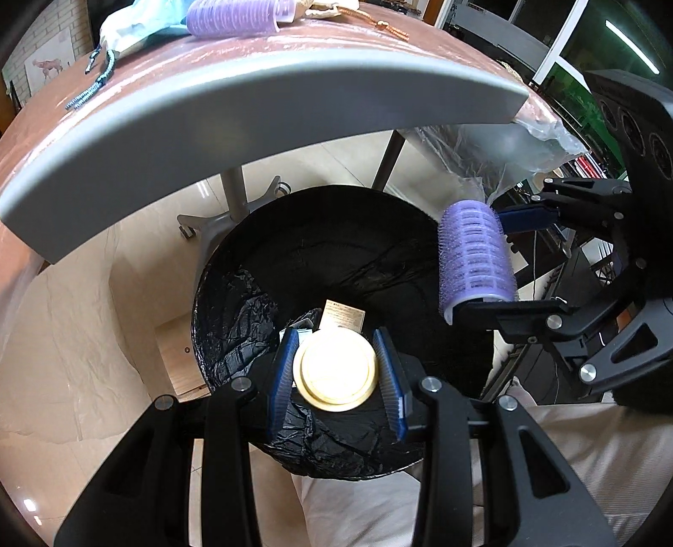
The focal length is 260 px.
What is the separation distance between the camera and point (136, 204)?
0.07 m

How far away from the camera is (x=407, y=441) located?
0.06 metres

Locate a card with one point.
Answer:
(343,315)

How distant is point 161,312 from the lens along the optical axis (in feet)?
2.26

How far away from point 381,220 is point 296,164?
3.241 feet

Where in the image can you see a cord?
(107, 70)

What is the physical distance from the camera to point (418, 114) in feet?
0.33

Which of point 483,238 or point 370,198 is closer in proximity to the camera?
point 483,238

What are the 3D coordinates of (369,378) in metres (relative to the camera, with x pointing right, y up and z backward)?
(0.014, -0.042, -0.099)

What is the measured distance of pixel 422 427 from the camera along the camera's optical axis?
6.1cm

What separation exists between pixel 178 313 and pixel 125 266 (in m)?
0.31

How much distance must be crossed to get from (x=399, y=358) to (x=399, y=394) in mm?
21

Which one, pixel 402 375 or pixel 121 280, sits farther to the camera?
pixel 121 280

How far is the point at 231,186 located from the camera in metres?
0.60

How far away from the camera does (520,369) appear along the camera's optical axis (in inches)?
23.55

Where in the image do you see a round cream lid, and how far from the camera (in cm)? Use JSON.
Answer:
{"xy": [335, 372], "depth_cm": 9.9}

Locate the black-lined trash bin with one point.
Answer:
[294, 260]

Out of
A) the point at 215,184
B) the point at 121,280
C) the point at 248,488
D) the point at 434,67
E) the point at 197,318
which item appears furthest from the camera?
the point at 215,184

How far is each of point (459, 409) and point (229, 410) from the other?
66mm

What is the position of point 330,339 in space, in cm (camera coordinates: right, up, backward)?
(-0.3, -2.7, -10.6)

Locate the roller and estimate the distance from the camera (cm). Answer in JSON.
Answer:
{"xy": [477, 260], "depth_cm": 13.6}

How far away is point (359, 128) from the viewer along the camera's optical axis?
0.09 metres
